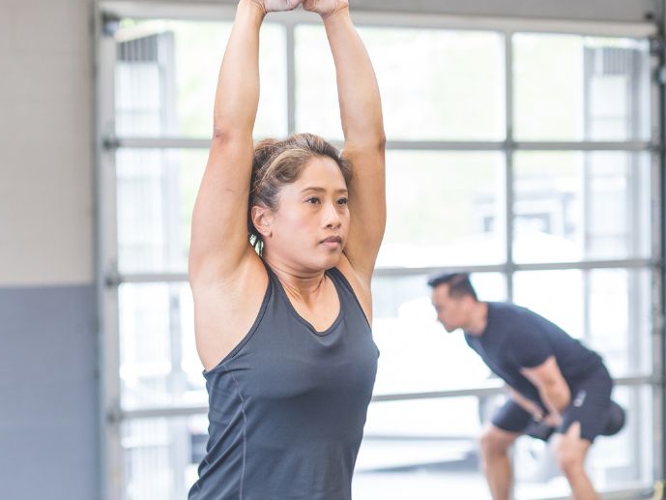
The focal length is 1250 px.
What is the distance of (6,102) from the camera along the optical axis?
482cm

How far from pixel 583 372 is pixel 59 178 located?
7.02 feet

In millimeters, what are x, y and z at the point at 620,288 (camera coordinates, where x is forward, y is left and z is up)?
(6206, -1398, -191)

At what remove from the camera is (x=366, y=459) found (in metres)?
5.70

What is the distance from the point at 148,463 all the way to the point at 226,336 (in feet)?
11.9

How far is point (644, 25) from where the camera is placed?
6080 mm

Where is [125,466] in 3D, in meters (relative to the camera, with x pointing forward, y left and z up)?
(5.06, 0.85, -0.89)

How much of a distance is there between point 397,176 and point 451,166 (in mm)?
287

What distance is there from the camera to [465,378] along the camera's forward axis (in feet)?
18.7

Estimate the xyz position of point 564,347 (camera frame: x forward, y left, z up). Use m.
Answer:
(4.45, -0.81, -0.34)

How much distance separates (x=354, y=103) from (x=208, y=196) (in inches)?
11.9

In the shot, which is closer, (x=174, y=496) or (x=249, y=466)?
(x=249, y=466)

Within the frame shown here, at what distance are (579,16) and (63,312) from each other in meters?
2.79

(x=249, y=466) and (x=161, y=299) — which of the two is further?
(x=161, y=299)

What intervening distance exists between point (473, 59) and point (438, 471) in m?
1.91

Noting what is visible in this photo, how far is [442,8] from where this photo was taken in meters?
5.64

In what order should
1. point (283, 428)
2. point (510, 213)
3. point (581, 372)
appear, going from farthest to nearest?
1. point (510, 213)
2. point (581, 372)
3. point (283, 428)

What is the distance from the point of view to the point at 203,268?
1672 mm

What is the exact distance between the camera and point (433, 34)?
5711 millimetres

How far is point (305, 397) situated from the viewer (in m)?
1.62

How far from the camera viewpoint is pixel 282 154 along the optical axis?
5.68ft

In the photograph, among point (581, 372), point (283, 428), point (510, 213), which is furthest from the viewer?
point (510, 213)

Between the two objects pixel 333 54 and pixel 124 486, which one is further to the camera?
pixel 124 486
